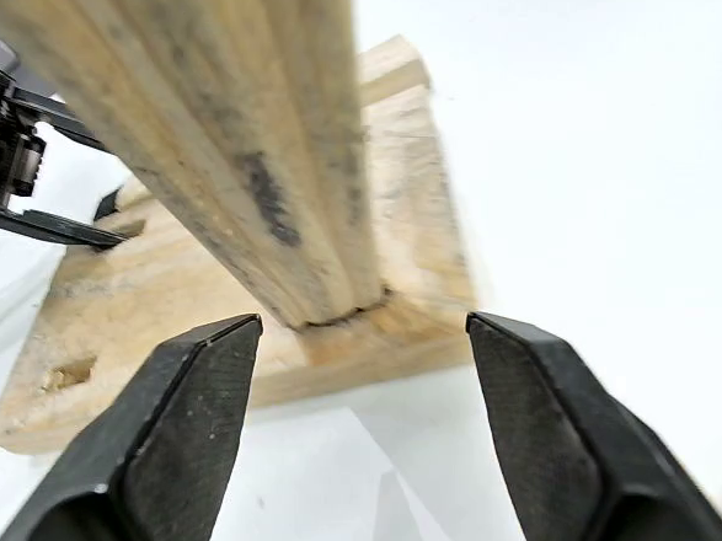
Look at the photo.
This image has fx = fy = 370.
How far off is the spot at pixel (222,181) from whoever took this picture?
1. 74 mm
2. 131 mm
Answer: 1. 74 mm
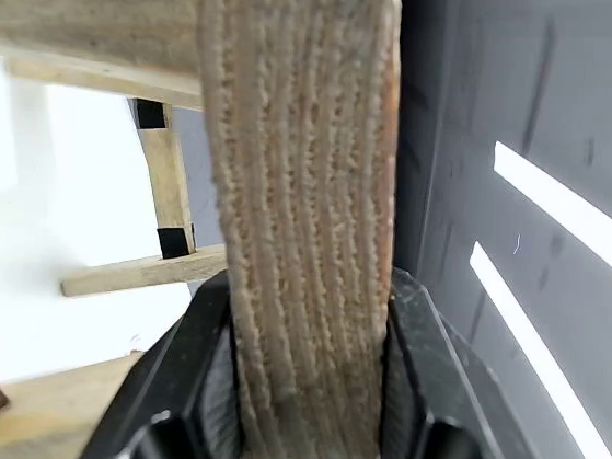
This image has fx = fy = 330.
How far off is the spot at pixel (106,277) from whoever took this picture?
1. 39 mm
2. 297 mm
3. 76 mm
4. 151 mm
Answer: 2. 297 mm
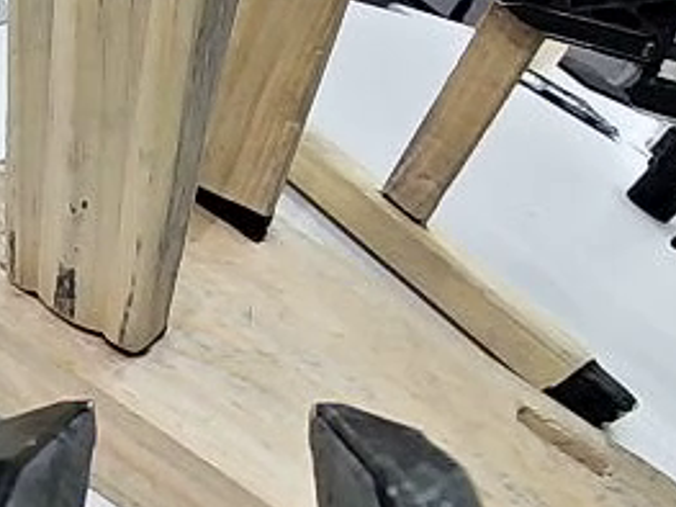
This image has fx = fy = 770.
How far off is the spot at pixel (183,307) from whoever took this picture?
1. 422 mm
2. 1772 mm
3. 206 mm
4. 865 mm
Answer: 3. 206 mm
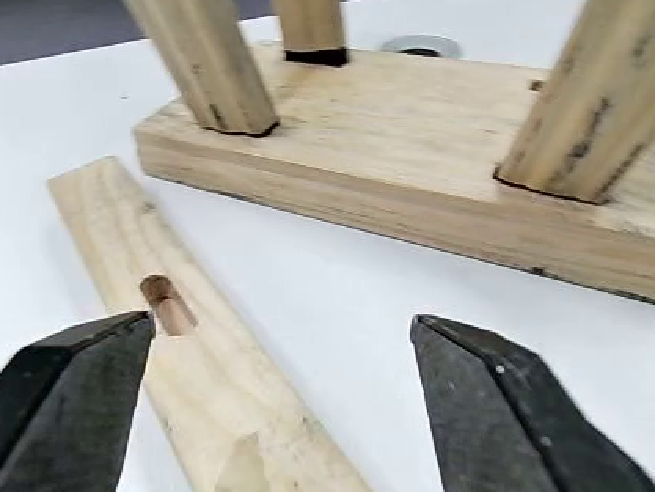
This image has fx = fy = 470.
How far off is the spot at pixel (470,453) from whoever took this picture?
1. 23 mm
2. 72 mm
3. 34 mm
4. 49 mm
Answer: 2. 72 mm
